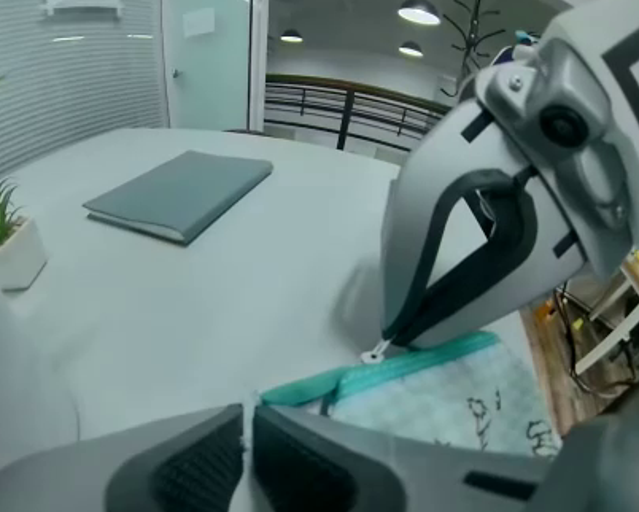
Estimate the distance between the camera and point [159, 321].
12 centimetres
Estimate the distance between the camera and point [353, 190].
35 centimetres
Estimate the distance between the camera and point [115, 213].
18 centimetres
Estimate the distance between the camera and point [166, 240].
18 centimetres
